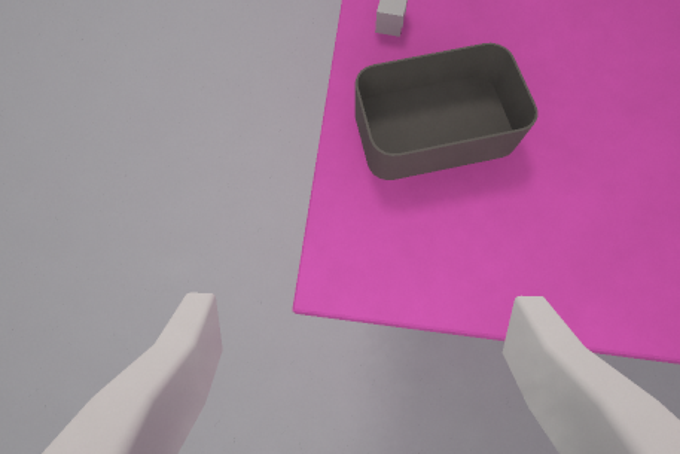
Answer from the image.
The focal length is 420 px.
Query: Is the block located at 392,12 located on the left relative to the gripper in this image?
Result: No.
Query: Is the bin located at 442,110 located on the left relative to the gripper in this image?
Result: No.
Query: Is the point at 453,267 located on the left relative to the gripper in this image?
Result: No.
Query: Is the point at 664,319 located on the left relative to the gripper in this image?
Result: No.
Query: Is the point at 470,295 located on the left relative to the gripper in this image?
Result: No.
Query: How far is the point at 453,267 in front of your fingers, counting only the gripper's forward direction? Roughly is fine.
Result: 0.21 meters or so.
